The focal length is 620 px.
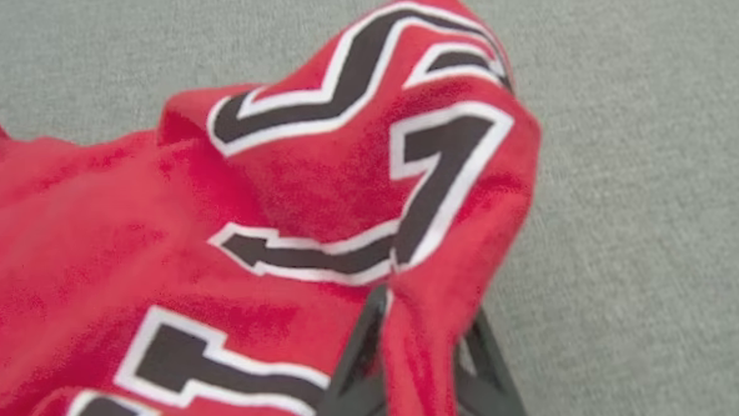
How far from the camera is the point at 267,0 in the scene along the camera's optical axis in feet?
0.888

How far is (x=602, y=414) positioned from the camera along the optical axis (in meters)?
0.136

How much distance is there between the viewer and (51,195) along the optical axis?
159 mm

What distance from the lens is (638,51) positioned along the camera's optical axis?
0.728 feet

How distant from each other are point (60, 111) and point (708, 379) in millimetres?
222

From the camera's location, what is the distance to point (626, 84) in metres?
0.209

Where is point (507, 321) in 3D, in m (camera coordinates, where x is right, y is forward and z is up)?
(0.035, 0.153, -0.029)

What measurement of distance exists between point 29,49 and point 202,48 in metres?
0.076

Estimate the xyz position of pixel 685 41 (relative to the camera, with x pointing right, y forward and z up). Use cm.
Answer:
(11.7, 22.4, 6.2)

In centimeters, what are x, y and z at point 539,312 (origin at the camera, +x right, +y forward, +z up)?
(4.3, 15.4, -2.7)

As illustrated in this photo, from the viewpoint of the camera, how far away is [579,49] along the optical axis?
8.87 inches

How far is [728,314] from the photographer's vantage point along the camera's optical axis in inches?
5.82

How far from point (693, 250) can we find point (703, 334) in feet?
0.085

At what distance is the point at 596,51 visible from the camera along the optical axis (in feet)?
0.733

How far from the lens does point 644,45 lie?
224mm

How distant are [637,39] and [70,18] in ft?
0.776
